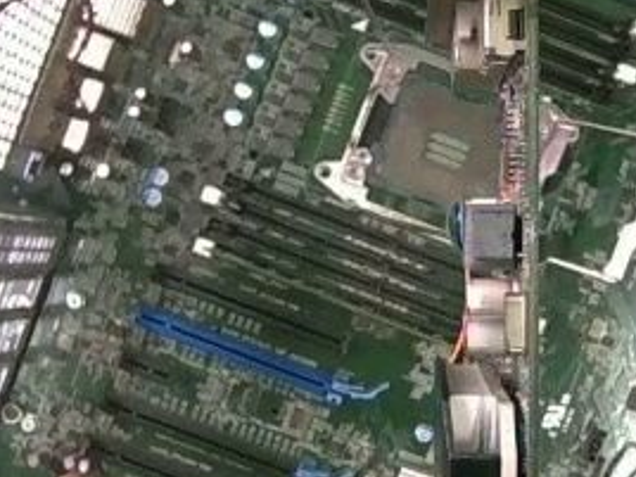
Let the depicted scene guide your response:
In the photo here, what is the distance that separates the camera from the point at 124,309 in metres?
0.43

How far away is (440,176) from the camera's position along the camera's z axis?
412mm

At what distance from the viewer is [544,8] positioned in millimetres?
408

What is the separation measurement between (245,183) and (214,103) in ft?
0.13

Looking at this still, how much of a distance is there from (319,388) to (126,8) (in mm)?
178

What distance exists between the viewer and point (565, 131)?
1.316 ft

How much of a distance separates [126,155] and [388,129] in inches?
4.52

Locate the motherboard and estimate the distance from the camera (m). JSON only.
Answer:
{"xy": [278, 255], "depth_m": 0.419}

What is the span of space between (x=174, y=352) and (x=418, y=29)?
0.18m

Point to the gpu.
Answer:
(497, 255)

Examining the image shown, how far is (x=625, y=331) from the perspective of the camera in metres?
0.40

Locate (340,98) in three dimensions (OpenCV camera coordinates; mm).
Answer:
(11, -61, 418)

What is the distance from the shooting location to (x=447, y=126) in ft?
1.35

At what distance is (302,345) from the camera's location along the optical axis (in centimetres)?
41.7

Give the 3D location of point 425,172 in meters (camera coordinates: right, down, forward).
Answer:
(0.048, -0.029, 0.413)

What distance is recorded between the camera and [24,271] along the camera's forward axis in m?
0.40
